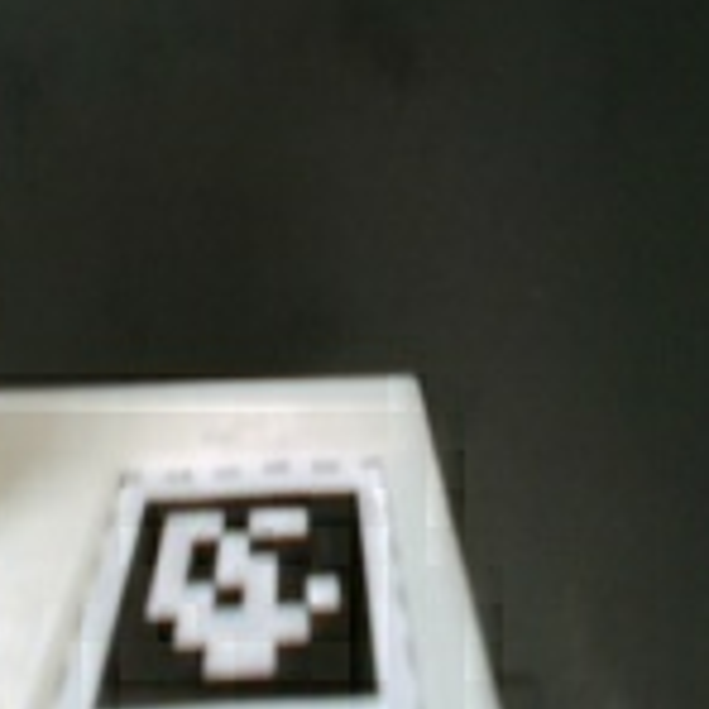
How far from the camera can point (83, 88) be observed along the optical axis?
0.13 m

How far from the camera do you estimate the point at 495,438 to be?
145 mm

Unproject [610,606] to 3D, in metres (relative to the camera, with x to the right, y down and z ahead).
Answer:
(0.050, 0.028, 0.151)

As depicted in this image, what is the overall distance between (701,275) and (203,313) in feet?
0.30

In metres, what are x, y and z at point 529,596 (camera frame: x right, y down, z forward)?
(0.034, 0.027, 0.151)

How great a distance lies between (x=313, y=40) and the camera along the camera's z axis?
0.436 ft

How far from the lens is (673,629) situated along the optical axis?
0.500ft

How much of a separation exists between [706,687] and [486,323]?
0.203 feet

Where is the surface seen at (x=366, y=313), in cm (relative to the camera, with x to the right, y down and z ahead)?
(0.2, -0.4, 14.1)

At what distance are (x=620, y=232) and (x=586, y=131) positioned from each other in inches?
0.49

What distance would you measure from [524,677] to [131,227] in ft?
0.30

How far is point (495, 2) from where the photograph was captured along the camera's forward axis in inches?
5.23

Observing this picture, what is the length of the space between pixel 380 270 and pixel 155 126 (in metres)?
0.04

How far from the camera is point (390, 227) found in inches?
5.45

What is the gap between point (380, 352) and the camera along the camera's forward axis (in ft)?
0.47

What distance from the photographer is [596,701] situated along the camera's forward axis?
0.507ft

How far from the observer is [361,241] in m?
0.14

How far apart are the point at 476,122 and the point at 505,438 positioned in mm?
34
